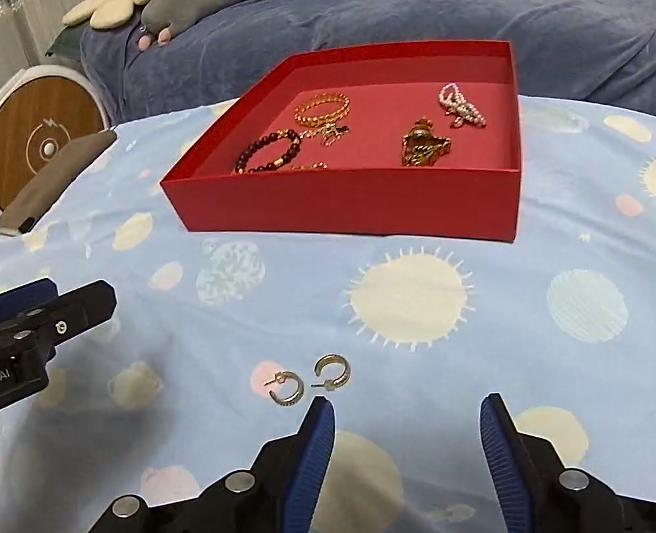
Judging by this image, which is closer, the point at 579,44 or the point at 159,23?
the point at 579,44

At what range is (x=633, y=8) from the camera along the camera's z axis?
1.835 ft

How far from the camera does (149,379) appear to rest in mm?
219

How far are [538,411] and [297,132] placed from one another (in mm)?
320

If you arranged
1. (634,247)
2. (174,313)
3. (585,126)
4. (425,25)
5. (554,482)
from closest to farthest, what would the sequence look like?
1. (554,482)
2. (634,247)
3. (174,313)
4. (585,126)
5. (425,25)

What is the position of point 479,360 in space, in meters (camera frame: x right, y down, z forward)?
(0.070, 0.044, 0.175)

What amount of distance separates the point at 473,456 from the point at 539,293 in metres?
0.095

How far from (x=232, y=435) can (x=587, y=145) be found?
1.054 feet

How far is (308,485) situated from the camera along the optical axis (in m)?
0.085

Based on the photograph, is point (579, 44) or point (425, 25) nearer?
point (579, 44)

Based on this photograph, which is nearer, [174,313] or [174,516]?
[174,516]

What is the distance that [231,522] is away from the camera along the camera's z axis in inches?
2.53

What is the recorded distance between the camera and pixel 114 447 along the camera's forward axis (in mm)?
192

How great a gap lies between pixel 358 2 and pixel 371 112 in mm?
622

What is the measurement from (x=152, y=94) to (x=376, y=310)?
1146mm

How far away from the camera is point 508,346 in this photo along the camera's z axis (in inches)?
6.92

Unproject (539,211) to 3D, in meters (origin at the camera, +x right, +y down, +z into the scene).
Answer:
(0.131, -0.037, 0.227)

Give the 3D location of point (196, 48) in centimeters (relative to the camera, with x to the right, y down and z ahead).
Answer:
(-37.7, -58.3, 93.3)

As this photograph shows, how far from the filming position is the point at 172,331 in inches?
9.40

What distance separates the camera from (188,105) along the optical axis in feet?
3.367

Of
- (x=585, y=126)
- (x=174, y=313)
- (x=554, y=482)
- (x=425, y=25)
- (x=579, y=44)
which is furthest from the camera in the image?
(x=425, y=25)

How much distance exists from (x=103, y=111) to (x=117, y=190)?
0.969 meters

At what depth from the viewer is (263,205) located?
0.848 ft
